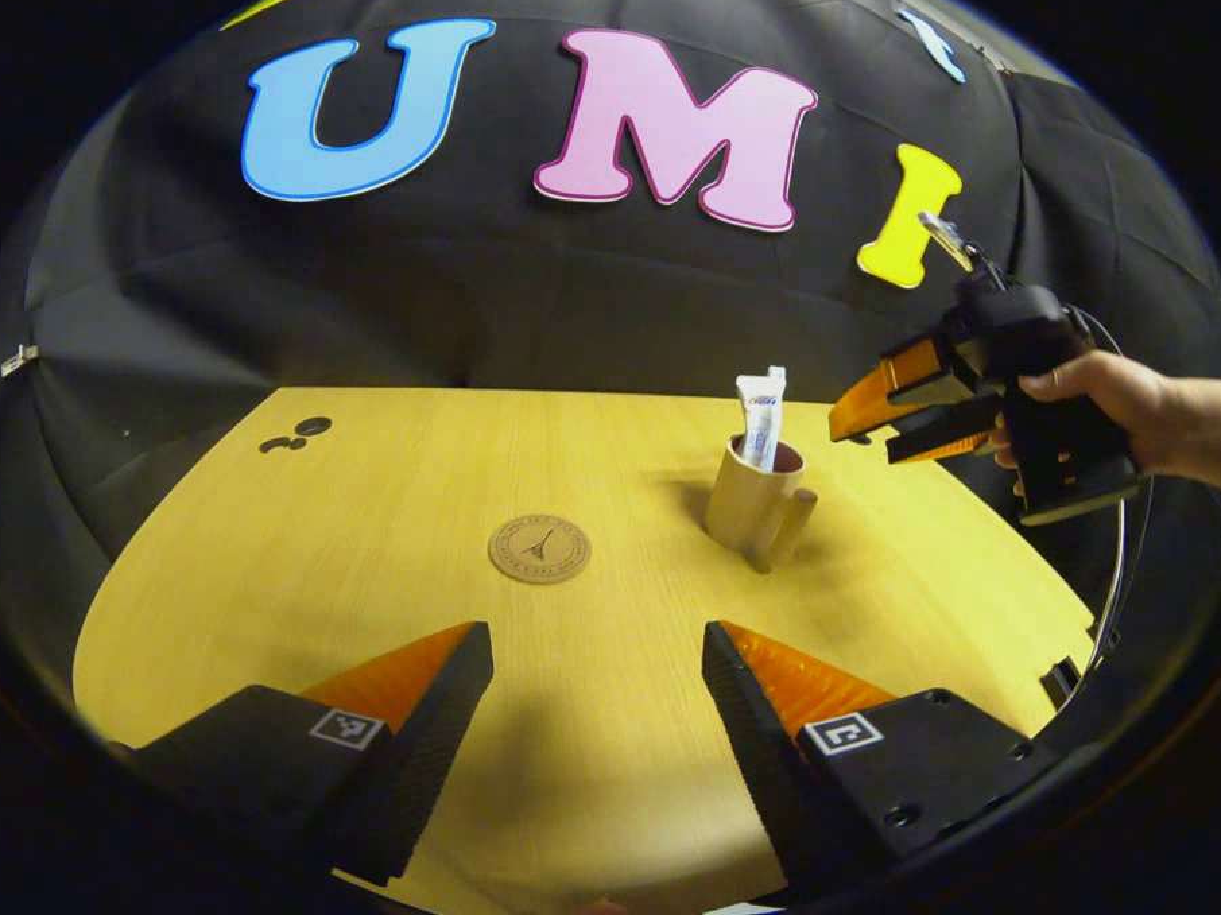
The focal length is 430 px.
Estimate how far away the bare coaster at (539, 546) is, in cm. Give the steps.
Real size: about 9.1 cm
Opposite edges: (488, 549), (590, 549)
Size in the image = 590 - 488 = 102 px
Depth = focal length * real size / size in the image = 430 * 9.1 / 102 = 38.4 cm
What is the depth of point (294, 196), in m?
0.339
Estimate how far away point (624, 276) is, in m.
0.535
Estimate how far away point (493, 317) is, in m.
0.550
